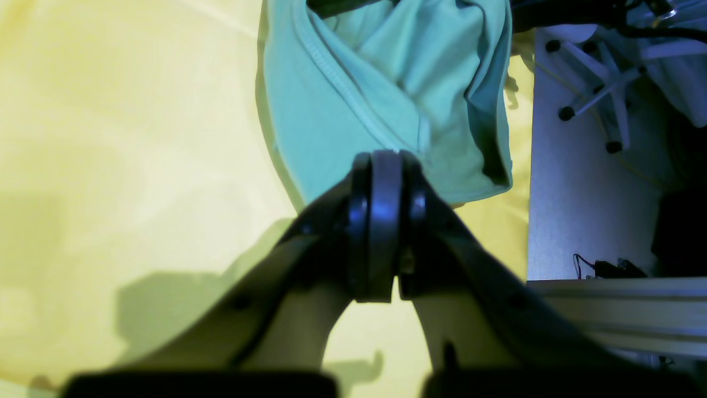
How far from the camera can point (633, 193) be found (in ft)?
7.022

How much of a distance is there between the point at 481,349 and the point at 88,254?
0.647 feet

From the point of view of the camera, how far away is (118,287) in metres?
0.188

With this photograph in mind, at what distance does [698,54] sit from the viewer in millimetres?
1557

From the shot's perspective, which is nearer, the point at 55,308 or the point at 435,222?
the point at 435,222

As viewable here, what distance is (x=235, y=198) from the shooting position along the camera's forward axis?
22.3cm

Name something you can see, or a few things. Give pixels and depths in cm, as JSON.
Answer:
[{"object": "yellow cloth", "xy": [85, 120], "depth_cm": 19.9}]

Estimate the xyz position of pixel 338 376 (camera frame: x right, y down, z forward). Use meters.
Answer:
(-0.009, 0.109, 0.220)

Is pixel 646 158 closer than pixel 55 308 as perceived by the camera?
No

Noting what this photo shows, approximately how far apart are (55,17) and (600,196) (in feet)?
7.866

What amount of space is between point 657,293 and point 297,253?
34.5 centimetres

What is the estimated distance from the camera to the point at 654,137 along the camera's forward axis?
7.862 ft

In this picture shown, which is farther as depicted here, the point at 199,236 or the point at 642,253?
the point at 642,253

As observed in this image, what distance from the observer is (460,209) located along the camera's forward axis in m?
0.296

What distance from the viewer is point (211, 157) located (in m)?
0.223

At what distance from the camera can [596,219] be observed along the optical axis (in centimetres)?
192.1

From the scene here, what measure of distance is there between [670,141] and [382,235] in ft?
11.142

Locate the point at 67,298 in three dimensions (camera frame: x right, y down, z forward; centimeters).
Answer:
(-13.6, 4.8, 17.9)
